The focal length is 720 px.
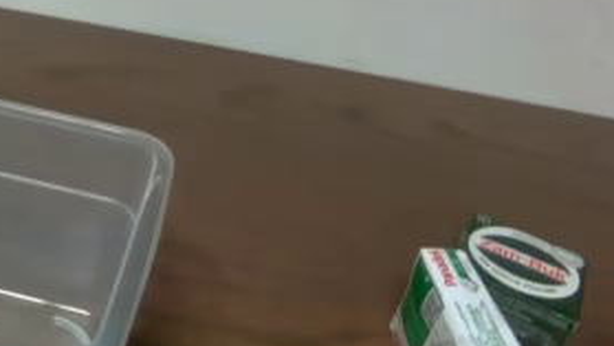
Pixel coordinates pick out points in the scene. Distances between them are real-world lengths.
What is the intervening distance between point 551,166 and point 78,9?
39.3cm

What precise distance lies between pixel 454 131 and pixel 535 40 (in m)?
0.111

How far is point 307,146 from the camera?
50.5 cm

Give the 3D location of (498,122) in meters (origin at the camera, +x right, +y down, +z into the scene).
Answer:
(0.148, -0.042, 0.614)

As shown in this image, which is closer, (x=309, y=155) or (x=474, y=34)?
(x=309, y=155)

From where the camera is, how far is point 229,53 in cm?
60.3

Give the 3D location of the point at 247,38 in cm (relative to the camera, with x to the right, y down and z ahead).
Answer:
(-5.2, -11.4, 60.7)

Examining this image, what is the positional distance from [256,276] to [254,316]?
0.097 feet

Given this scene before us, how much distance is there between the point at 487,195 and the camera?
0.512 metres

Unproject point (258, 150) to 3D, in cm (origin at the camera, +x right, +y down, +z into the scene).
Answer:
(-3.4, -1.5, 48.3)

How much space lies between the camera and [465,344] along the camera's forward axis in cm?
30.5

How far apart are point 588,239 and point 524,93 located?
0.611ft

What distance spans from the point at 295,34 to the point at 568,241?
260mm

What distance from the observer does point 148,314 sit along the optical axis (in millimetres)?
334

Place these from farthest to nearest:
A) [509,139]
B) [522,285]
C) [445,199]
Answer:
[509,139]
[445,199]
[522,285]

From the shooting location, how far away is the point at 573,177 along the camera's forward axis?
22.18 inches

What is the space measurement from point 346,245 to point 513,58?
0.287 m

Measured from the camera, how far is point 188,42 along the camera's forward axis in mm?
601

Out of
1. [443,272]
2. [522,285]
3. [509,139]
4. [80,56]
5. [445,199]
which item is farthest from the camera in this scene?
[509,139]

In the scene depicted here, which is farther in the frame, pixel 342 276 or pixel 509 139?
pixel 509 139

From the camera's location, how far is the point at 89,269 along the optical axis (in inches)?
12.39

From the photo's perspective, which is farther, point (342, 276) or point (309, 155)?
point (309, 155)

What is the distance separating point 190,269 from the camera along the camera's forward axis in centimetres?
36.8
